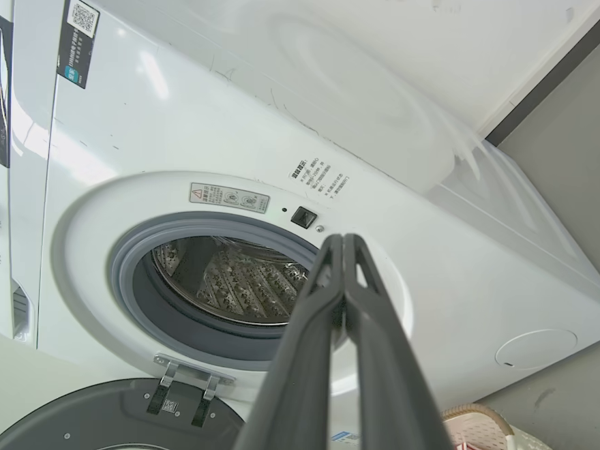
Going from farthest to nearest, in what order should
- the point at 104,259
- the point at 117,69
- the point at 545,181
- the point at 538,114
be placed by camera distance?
the point at 538,114 → the point at 545,181 → the point at 104,259 → the point at 117,69

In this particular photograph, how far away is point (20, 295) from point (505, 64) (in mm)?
1048

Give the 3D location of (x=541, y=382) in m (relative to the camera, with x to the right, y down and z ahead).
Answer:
(0.394, 0.259, 0.504)

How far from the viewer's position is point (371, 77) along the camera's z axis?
0.569 metres

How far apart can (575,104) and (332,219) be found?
72.1 centimetres

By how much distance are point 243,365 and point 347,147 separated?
455 millimetres

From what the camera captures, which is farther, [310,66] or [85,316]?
[85,316]

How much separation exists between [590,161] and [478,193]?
1.249 feet

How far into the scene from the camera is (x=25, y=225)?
1.374 feet

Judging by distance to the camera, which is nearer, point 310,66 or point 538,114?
point 310,66

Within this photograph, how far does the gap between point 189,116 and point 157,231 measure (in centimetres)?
16.9

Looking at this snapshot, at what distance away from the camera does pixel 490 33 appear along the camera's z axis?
0.726 meters

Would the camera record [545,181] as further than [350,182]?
Yes

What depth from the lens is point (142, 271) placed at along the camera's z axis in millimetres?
527

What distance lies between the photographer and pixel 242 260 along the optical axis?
896 mm

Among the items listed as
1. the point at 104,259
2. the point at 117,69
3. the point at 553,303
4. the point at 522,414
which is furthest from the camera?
the point at 522,414

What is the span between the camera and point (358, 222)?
0.343 meters

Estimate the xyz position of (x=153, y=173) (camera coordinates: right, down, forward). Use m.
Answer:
(-0.143, -0.051, 0.347)

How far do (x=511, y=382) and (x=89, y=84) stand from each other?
26.86 inches

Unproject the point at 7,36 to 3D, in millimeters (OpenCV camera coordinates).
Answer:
(-232, -150, 284)

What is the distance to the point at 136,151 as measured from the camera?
0.328 meters

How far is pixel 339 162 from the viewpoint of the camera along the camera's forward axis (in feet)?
0.997

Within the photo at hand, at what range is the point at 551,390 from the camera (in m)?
0.487
